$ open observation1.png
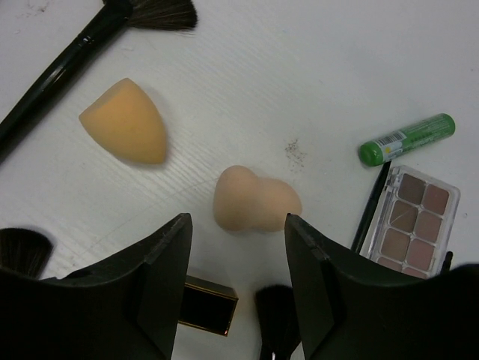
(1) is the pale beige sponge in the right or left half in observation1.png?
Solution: Left.
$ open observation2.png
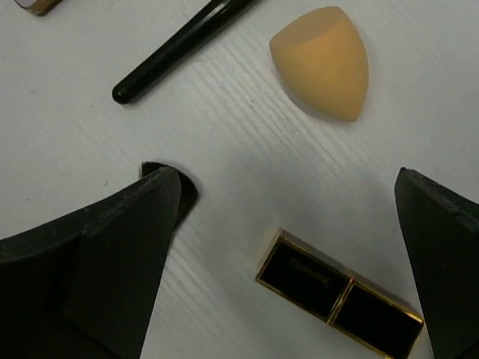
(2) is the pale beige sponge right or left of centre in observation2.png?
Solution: Right.
